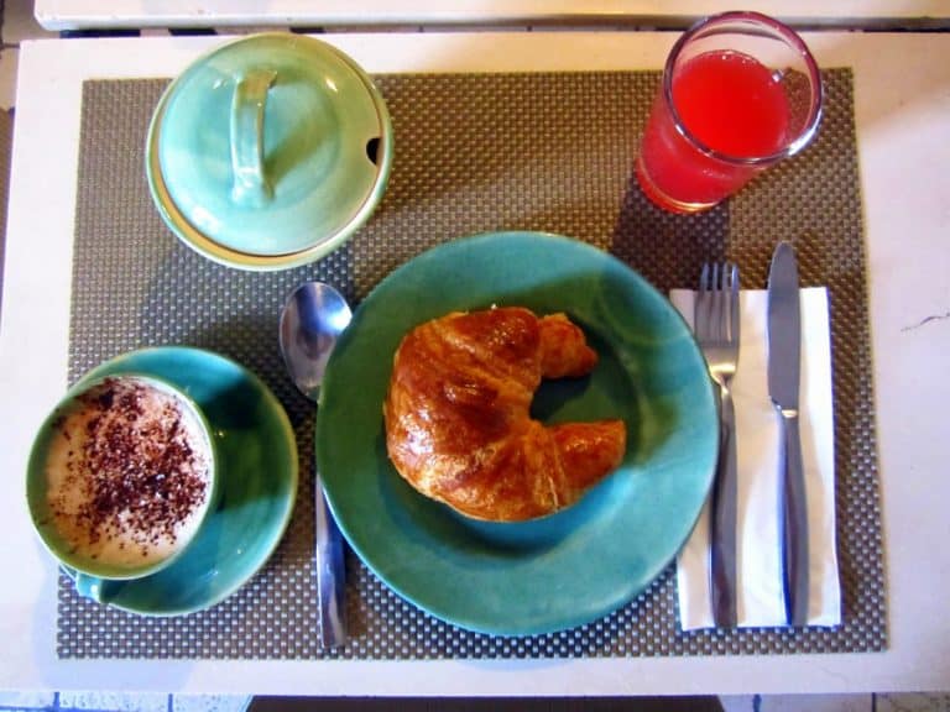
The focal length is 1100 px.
Compute the depth of the woven placemat @ x=422, y=211 in camera coordinates. (Unit: cm)
=> 61.8
Distance of the teal plate @ x=573, y=537 from the lens, in cm?
=> 57.6
What distance separates the knife @ x=791, y=432 from the white paper napkin @ x=767, y=476, in cm?
=> 2.7
i need the depth for the fork @ x=721, y=373
(Unit: cm)
=> 59.5
